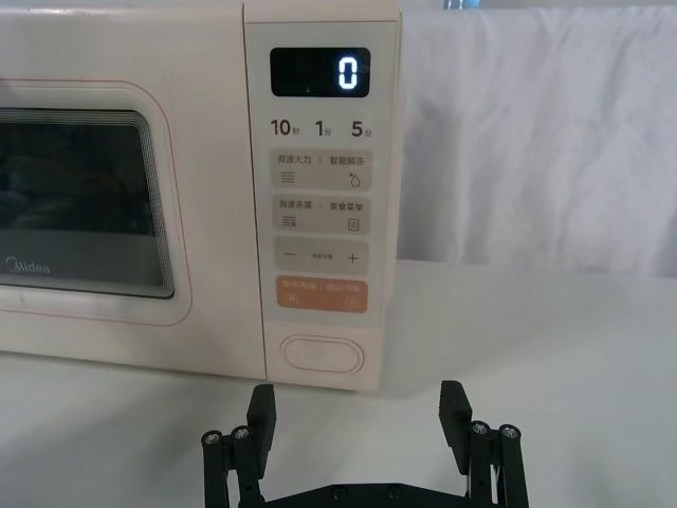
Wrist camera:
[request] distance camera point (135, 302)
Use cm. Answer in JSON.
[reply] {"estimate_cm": 29.5}
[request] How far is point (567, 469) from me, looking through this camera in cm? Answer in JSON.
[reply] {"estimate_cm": 25.1}
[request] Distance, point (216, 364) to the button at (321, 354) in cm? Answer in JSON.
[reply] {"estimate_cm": 8.0}
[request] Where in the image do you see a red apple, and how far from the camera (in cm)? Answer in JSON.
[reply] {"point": null, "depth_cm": null}
